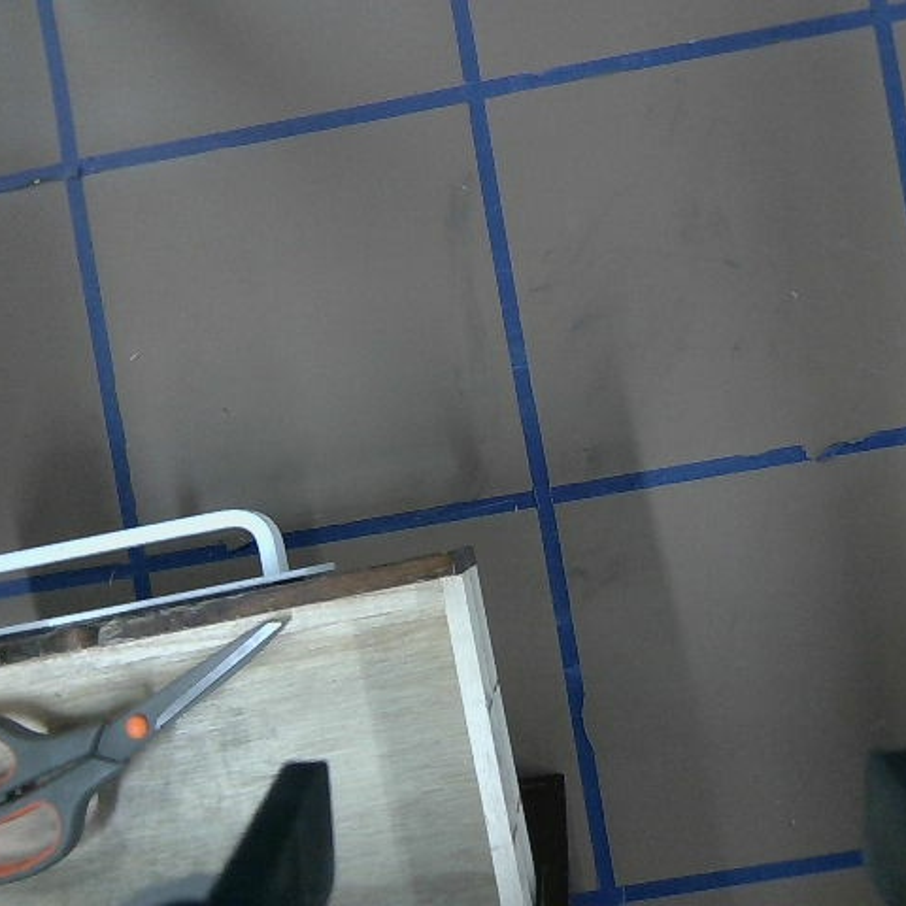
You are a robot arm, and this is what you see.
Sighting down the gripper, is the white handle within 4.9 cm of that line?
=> No.
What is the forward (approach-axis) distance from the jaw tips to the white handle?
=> 21.1 cm.
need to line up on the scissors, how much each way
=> Left by 23.8 cm, then down by 13.1 cm.
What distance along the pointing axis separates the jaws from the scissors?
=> 22.0 cm.
